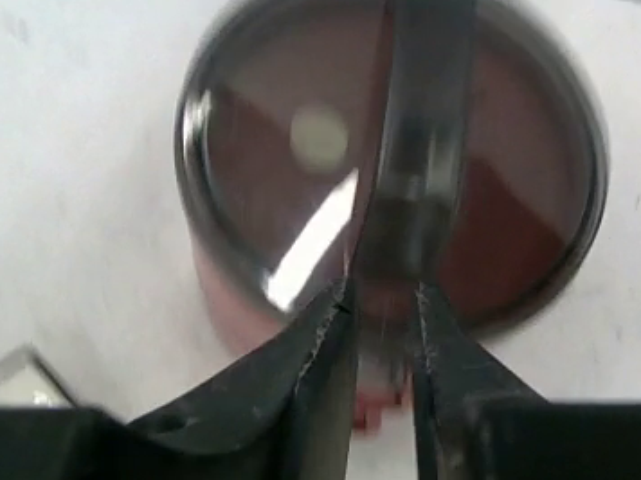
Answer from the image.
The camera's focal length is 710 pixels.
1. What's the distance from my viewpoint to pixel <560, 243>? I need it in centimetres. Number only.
22.7
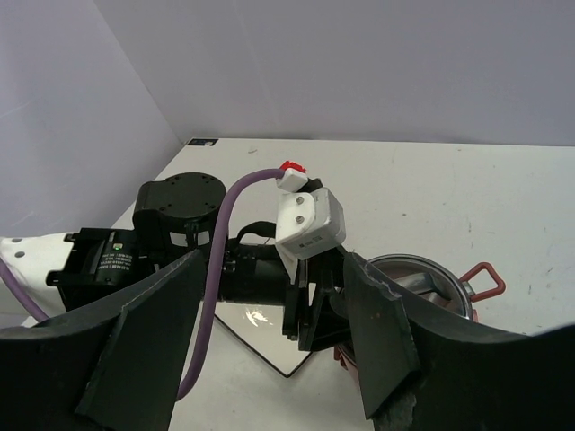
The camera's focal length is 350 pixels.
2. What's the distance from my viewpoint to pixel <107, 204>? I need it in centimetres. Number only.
95.3
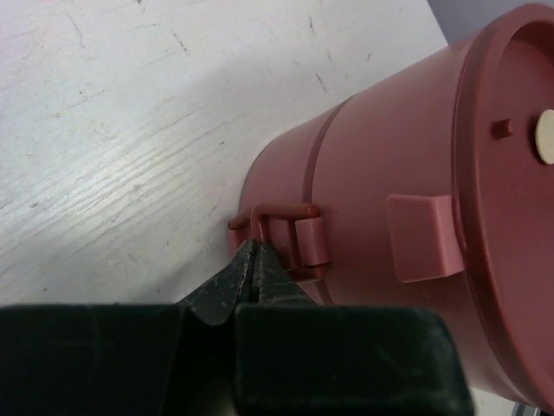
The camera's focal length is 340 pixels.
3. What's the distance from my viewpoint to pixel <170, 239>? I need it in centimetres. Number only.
18.0
